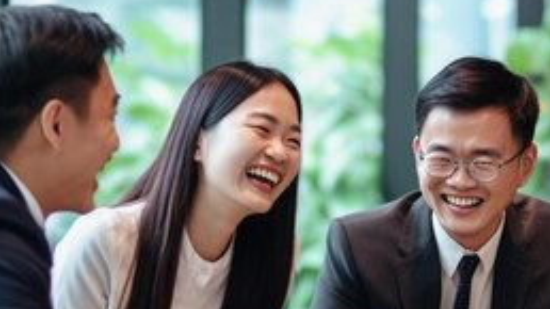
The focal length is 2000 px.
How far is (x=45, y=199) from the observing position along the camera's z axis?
313 centimetres

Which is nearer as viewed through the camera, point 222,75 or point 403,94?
point 222,75

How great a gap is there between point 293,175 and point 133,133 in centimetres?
526

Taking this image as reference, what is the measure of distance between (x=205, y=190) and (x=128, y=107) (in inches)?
200

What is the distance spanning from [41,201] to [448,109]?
3.37 ft

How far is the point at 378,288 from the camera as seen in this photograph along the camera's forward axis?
3.90 m

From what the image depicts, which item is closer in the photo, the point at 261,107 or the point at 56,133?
the point at 56,133

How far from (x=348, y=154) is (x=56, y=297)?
581cm

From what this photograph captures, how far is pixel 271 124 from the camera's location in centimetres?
376

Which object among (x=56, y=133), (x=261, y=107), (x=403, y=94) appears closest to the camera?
(x=56, y=133)

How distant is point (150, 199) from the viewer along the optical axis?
12.2 feet

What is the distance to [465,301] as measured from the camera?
386 centimetres

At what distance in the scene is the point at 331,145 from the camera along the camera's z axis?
30.9 ft

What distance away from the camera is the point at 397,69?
27.1 feet

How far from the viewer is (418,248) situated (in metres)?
3.93

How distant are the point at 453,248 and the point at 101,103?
1.00 metres

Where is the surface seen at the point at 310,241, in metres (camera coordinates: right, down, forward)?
(0.16, 0.41, 9.35)

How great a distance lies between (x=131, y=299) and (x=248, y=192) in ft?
0.95

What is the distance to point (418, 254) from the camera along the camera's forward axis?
3919 millimetres

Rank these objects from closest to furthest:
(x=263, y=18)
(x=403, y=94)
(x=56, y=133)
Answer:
(x=56, y=133), (x=403, y=94), (x=263, y=18)

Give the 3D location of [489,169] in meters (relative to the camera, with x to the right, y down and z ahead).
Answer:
(0.41, 0.03, 3.85)

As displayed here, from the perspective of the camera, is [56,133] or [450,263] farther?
[450,263]

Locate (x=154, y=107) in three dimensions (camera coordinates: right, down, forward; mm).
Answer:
(-525, -205, 8826)
